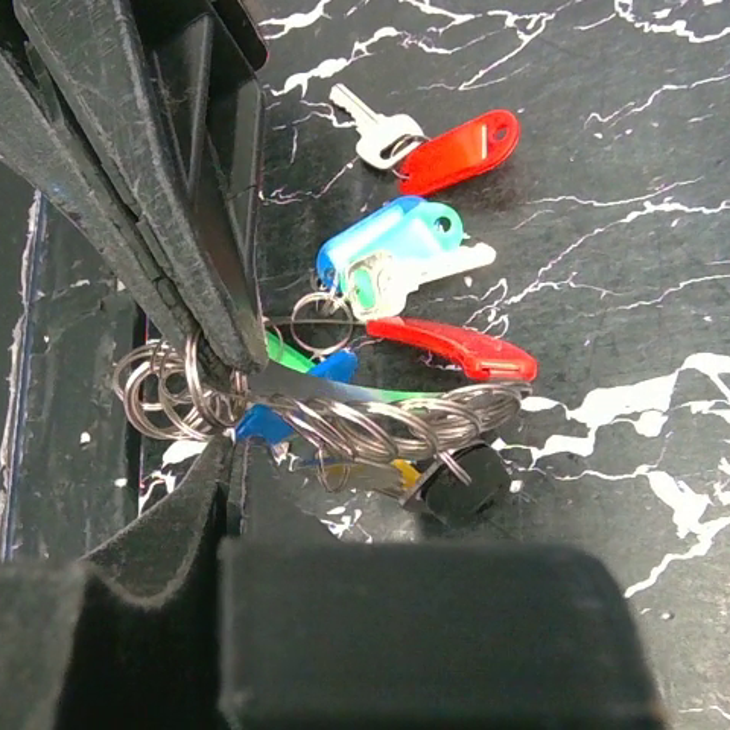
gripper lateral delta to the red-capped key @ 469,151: Right by 8 cm
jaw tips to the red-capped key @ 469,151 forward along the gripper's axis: 12 cm
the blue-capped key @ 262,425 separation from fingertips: 1 cm
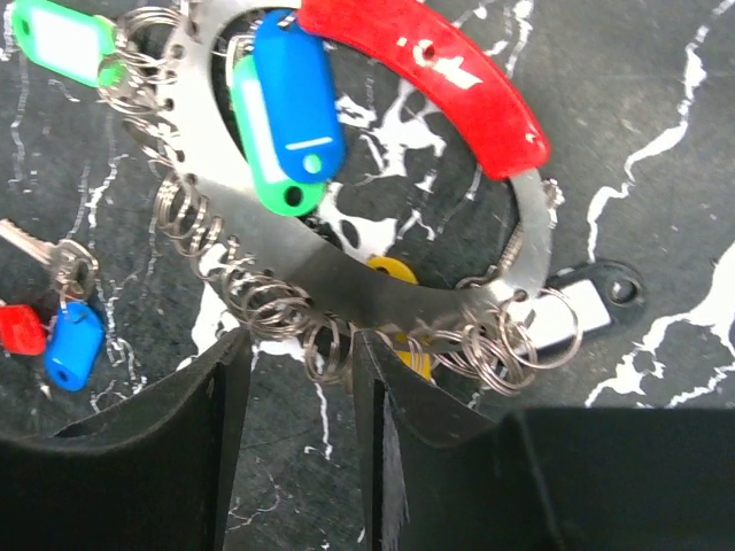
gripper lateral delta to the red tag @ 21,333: Left by 12 cm
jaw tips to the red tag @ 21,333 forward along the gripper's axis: 4 cm
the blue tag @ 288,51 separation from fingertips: 8 cm
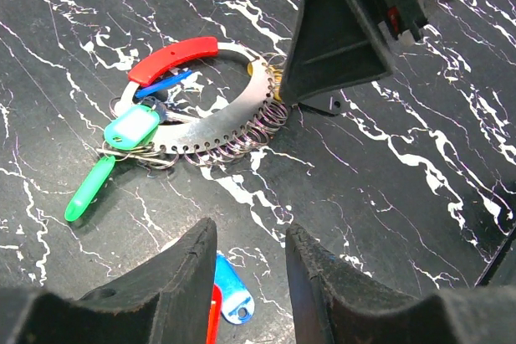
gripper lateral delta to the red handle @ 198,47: Left by 4 cm
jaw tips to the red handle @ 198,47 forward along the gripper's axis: 19 cm
